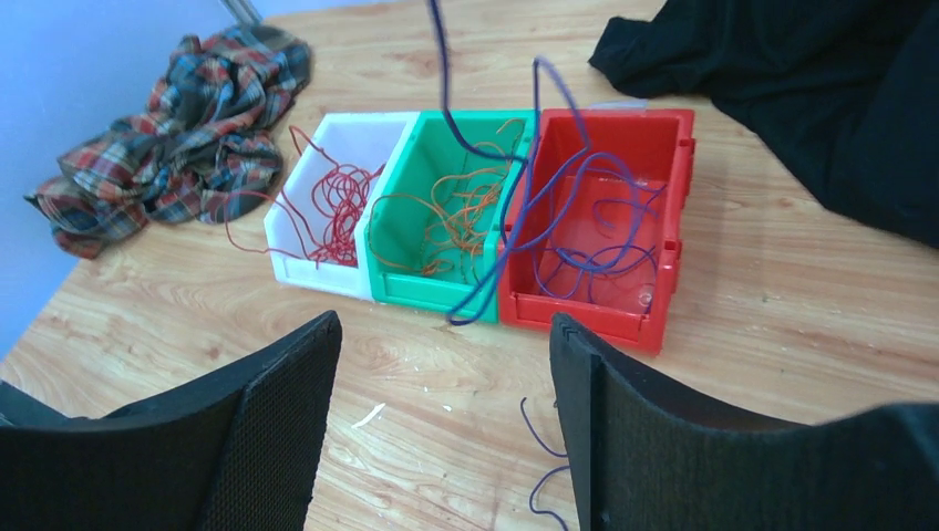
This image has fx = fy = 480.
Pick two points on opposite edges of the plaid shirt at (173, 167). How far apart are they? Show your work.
Physical size ≈ 43.6 cm
Endpoints: (81, 256), (303, 42)
Size in pixels = √((303 − 81)² + (256 − 42)²) = 308 px
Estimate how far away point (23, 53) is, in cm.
62.0
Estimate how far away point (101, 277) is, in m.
0.632
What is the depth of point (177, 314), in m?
0.546
